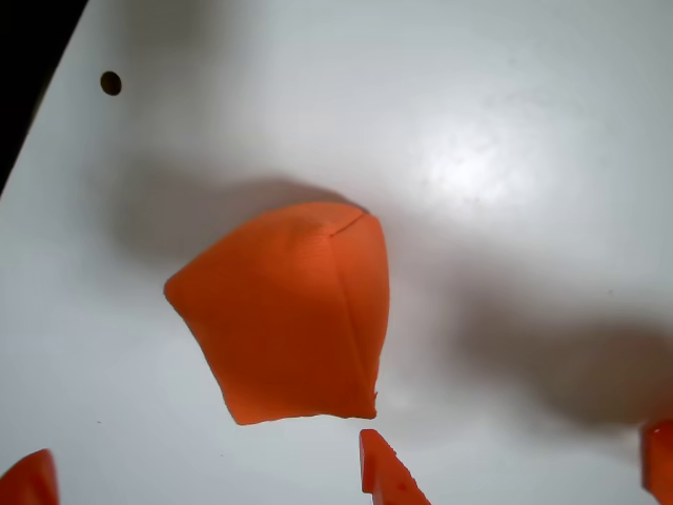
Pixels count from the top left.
the depth at point (x=196, y=154), in millimeters? Digits only.
161
How far does the plump orange fabric bag at (x=285, y=316) lie from the point of view of this shot, in millimeters? Digits only.
101
distance the glossy white table at (x=505, y=126) and the plump orange fabric bag at (x=285, y=316)
Give it in millimeters. Digits only.
106
